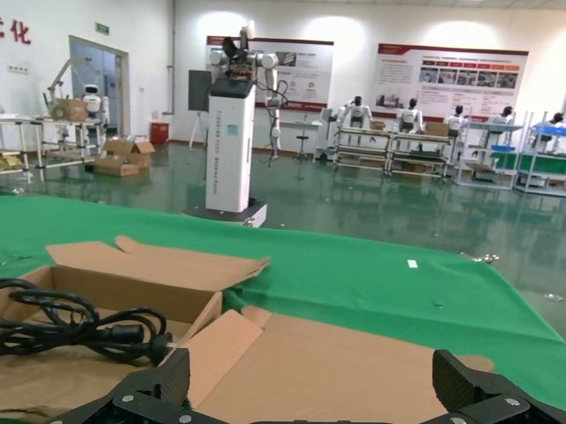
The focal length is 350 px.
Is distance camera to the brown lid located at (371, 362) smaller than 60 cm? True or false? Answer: True
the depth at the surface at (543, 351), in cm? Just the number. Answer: 45.3
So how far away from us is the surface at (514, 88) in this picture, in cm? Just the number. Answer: 557.4
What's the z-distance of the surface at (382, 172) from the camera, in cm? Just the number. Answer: 583.6
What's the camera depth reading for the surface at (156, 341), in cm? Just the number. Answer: 37.8
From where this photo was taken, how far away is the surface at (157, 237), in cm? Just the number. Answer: 74.4
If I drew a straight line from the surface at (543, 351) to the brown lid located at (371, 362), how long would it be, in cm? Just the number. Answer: 24.7
